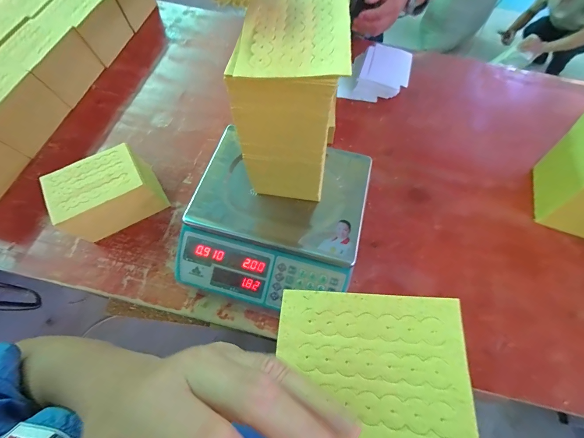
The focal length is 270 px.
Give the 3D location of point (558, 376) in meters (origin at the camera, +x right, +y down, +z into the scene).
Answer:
(0.457, 0.269, 0.469)

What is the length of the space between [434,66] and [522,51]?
1564 mm

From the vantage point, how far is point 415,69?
0.816m

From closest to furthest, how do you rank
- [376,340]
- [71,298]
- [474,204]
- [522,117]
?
[376,340], [474,204], [522,117], [71,298]

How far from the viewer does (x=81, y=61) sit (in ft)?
2.131

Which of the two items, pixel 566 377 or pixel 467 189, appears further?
pixel 467 189

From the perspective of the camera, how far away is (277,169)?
0.414m

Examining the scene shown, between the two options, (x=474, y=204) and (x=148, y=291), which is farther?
(x=474, y=204)

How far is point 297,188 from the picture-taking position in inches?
17.73

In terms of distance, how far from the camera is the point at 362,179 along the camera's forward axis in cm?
50.8

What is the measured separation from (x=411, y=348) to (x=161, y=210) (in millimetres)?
519

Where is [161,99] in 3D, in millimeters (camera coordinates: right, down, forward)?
(-332, -304, 698)

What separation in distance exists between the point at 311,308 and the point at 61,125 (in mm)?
744

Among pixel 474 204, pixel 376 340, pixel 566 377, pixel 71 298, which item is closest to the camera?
pixel 376 340

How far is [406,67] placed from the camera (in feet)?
2.464

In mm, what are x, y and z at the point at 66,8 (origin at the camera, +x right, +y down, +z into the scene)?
(-547, -512, 665)

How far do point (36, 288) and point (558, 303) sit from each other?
1.623 metres

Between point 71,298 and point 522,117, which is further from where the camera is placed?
point 71,298

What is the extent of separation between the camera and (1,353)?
0.243 metres

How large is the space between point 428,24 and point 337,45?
7.927ft

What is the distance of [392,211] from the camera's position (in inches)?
23.62

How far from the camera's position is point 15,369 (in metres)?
0.242

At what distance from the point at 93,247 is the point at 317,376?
0.507 m
